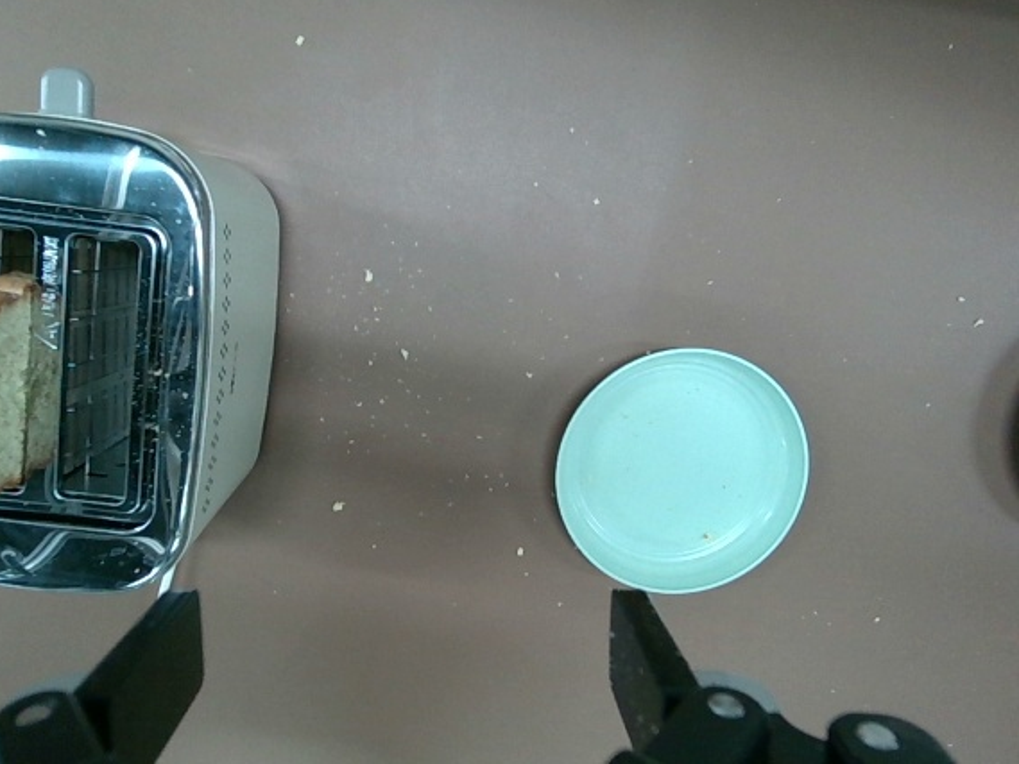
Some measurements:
For the blue plate, the width is 0.200 m.
Between the blue plate and the toaster, the one that comes first in depth is the toaster.
